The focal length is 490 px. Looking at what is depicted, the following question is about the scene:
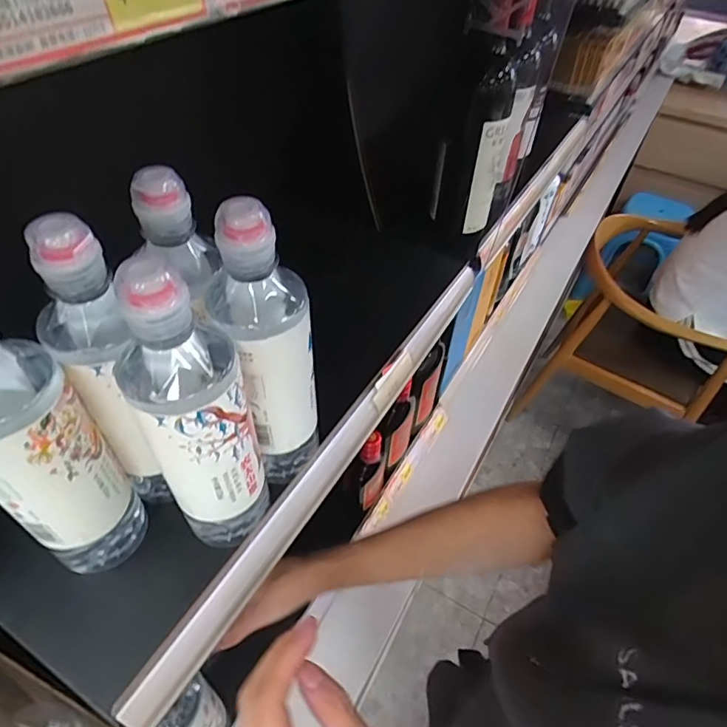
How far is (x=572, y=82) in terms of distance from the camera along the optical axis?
1030 millimetres

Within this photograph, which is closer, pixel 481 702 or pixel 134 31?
pixel 134 31

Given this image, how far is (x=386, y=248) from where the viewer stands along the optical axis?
2.171 feet

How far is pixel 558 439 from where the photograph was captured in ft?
6.132

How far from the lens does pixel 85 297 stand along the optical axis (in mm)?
262

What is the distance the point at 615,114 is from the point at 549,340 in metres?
0.942

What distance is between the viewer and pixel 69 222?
244mm

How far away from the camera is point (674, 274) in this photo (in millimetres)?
1389

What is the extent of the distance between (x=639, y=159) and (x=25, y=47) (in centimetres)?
279.0

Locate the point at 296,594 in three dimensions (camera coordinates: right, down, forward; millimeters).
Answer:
(-66, 227, 485)

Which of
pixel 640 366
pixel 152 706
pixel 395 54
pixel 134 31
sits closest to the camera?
pixel 134 31

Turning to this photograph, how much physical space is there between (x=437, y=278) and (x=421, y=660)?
1.107 m

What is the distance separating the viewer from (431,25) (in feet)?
1.519

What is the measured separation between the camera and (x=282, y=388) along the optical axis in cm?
33.0

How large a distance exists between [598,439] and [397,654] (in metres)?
1.174

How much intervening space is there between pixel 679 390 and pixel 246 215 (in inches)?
61.58

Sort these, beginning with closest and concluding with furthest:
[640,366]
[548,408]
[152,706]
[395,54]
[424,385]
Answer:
[152,706] < [395,54] < [424,385] < [640,366] < [548,408]

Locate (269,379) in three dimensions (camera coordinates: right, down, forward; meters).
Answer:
(-0.060, 0.010, 0.314)

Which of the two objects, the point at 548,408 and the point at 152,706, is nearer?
the point at 152,706

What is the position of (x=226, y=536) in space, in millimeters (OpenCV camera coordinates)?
(-102, 129, 369)

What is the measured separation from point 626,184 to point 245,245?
2.720m

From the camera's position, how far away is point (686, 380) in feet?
4.774

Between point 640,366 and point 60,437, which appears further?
point 640,366
